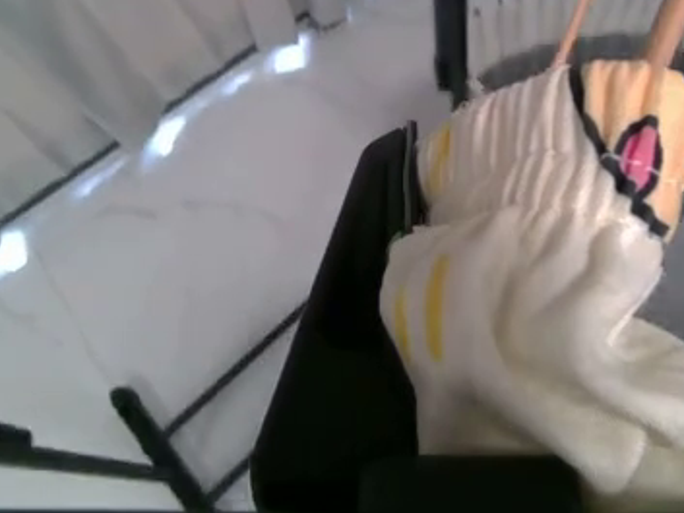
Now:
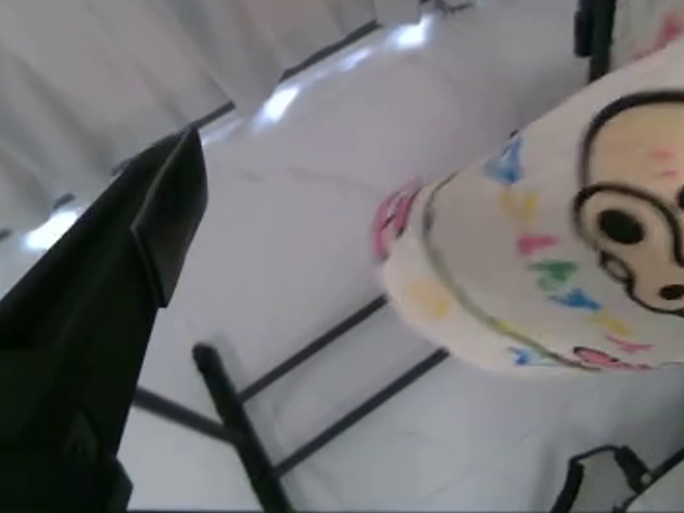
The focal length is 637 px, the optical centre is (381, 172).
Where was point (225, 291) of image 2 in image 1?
[134, 331]
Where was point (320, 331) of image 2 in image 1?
[235, 357]
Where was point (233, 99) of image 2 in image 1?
[117, 138]
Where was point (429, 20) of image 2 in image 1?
[305, 39]
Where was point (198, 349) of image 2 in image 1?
[116, 394]
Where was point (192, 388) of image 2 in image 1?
[116, 433]
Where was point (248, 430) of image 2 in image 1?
[178, 463]
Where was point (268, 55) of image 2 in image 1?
[148, 91]
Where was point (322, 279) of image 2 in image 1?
[230, 306]
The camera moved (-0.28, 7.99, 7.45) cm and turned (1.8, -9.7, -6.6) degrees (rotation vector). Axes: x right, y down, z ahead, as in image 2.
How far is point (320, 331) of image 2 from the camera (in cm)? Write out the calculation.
Match in image 1: (235, 357)
Lens distortion: small
Without the rotation = (235, 357) rotated by (-1.8, 9.7, 6.6) degrees = (323, 362)
Shift in y = 362 - 331 = 31 px
Pixels from centre = 362 - 172 = 190 px
Depth = (focal length · move down - pixels from centre · move ahead) / shift = (637 · 7.99 - 190 · 7.45) / 31 = (5089.63 - 1415.5) / 31 = 3674.13 / 31 = 118.5 cm
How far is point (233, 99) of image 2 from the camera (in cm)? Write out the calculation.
Match in image 1: (117, 138)
Lens distortion: small
Without the rotation = (117, 138) rotated by (-1.8, 9.7, 6.6) degrees = (240, 137)
Shift in y = 137 - 99 = 38 px
Pixels from centre = 137 - 172 = -35 px
Depth = (focal length · move down - pixels from centre · move ahead) / shift = (637 · 7.99 - (-35) · 7.45) / 38 = (5089.63 - (-260.75)) / 38 = 5350.38 / 38 = 140.8 cm
